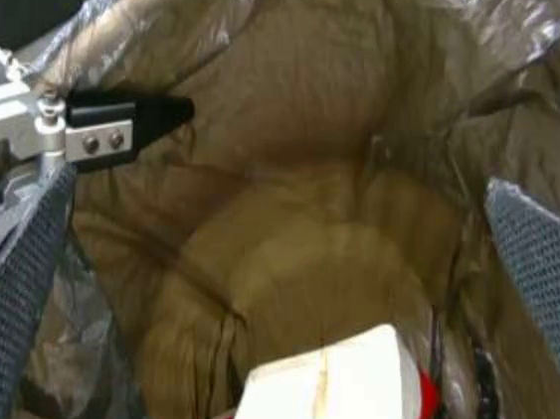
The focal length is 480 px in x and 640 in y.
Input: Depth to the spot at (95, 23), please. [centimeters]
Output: 17.3 centimeters.
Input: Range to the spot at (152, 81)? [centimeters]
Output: 19.3 centimeters.
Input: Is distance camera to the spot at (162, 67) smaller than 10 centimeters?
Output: No.
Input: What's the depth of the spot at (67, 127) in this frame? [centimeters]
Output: 17.3 centimeters.
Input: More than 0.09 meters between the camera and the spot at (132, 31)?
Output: Yes.
